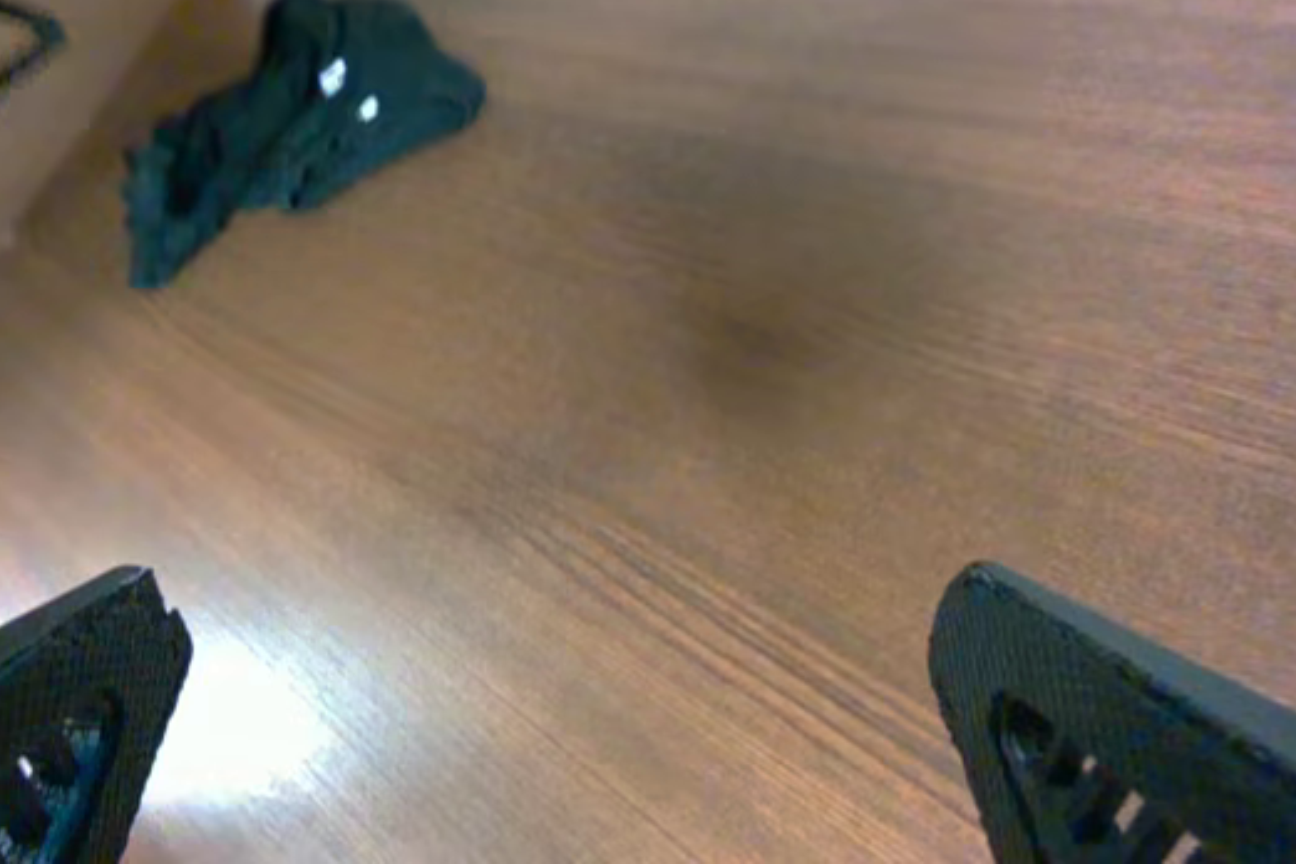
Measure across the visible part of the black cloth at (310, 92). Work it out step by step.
Real size ≈ 29.7 cm
Edges: (125, 190), (426, 31)
Size in pixels = √((426 − 125)² + (190 − 31)²) = 340 px
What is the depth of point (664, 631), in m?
0.384
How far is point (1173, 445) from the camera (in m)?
0.321
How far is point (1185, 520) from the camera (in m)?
0.310
